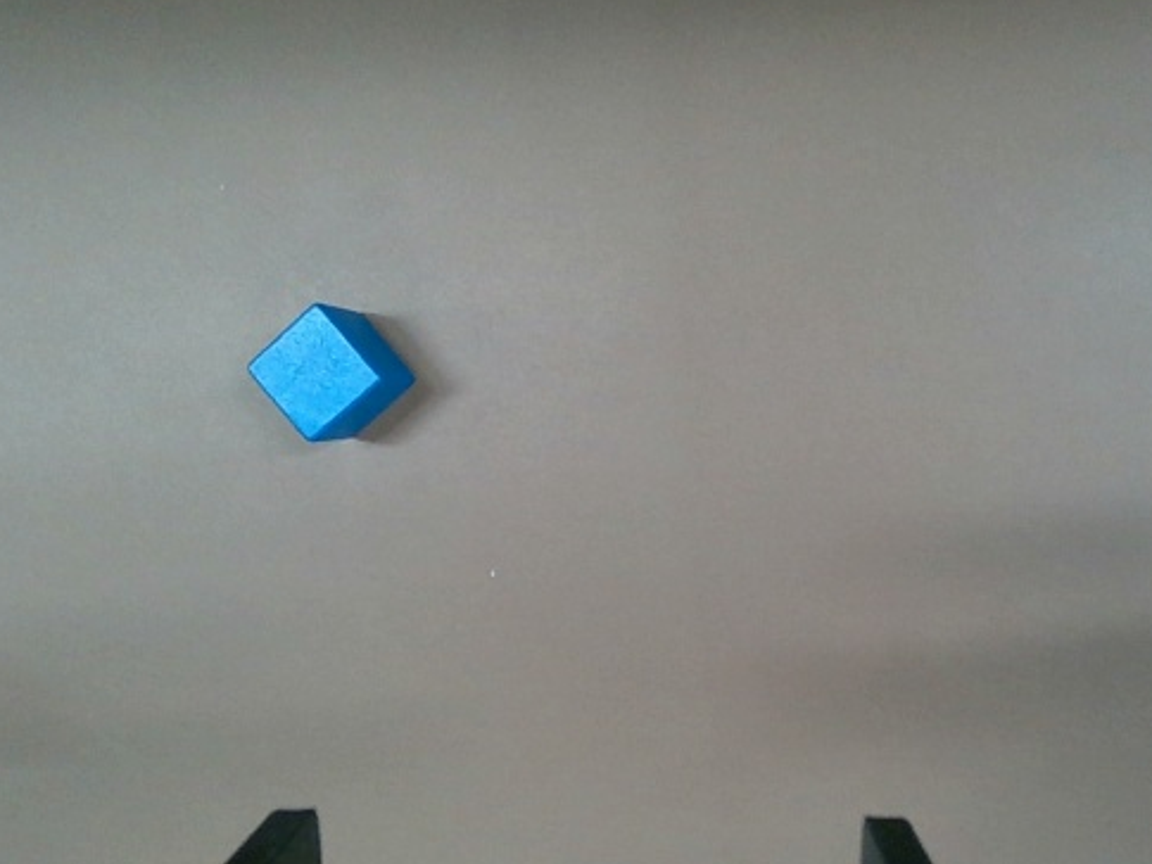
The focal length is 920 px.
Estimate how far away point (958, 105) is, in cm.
45.0
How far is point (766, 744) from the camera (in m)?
0.496
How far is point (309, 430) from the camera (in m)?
0.440
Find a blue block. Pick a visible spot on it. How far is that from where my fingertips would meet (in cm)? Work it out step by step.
Where the fingertips would meet: at (601, 839), depth: about 16.4 cm
Blue block: at (331, 371), depth: about 43.5 cm
Forward = object depth - fingertip depth = 43.5 - 16.4 = 27.1 cm
Right of the fingertips: about -14.6 cm
Down from the fingertips: about -12.3 cm
Distance = sqrt(forward^2 + right^2 + down^2) = sqrt(27.1^2 + (-14.6)^2 + (-12.3)^2) = 33.1 cm
